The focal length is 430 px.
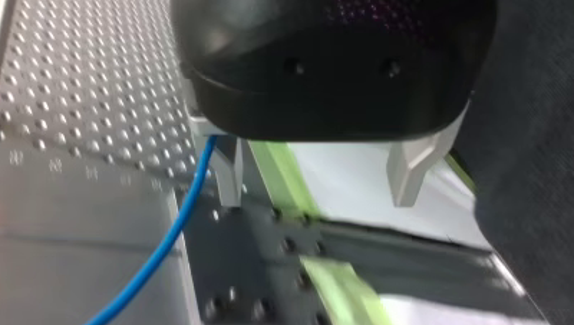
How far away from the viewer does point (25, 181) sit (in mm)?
233

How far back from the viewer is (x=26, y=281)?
19.2 centimetres

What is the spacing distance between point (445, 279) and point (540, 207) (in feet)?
0.634

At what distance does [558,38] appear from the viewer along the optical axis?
576mm

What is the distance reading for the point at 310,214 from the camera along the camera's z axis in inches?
14.12

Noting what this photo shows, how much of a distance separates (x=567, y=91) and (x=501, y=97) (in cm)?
15.4

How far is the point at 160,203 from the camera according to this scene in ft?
0.901

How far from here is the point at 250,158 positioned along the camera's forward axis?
376 mm

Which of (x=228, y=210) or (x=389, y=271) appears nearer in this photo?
(x=228, y=210)

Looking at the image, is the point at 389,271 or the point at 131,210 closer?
the point at 131,210

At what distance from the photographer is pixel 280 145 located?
1.396 feet

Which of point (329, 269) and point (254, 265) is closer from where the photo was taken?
point (254, 265)

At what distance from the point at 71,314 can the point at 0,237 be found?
5.0 cm

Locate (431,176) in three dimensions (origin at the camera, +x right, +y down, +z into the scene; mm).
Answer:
(210, 20, 637)

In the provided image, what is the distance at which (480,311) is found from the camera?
1.309 ft

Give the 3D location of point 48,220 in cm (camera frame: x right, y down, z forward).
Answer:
(-12.2, 3.0, 22.2)

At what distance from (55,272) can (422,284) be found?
0.294m

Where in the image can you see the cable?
(170, 239)
